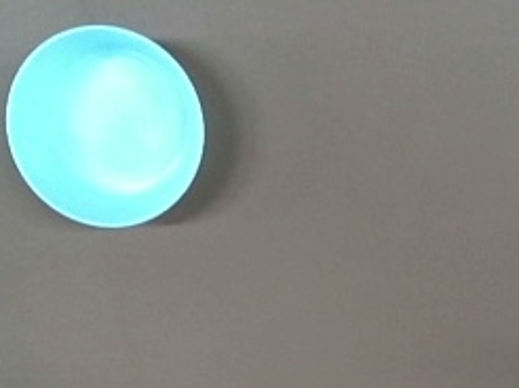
**check: width of the blue bowl < 0.2 m? (yes/no)**
yes

